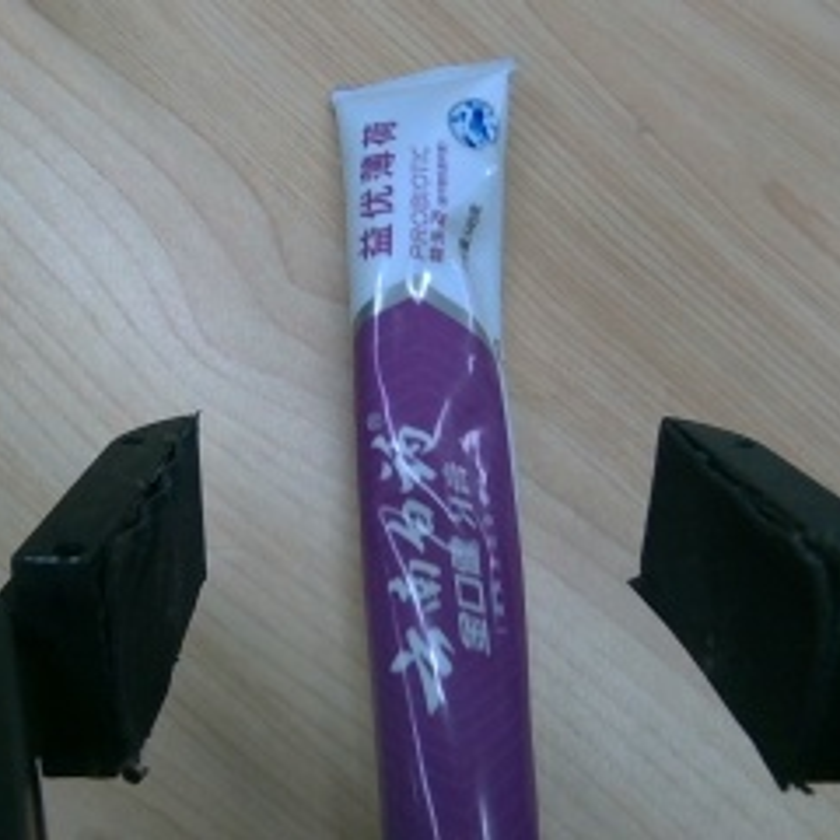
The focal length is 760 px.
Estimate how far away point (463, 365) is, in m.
0.16
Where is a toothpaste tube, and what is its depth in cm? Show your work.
Location: (425, 124)
Opposite edges: (359, 454), (510, 449)
Size in the image = √((510 − 359)² + (454 − 449)²) = 151 px
Physical size ≈ 3.2 cm
Depth = focal length × physical size ÷ size in the image = 760 × 3.2 ÷ 151 = 16.1 cm
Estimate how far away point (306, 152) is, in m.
0.19
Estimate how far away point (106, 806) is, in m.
0.15
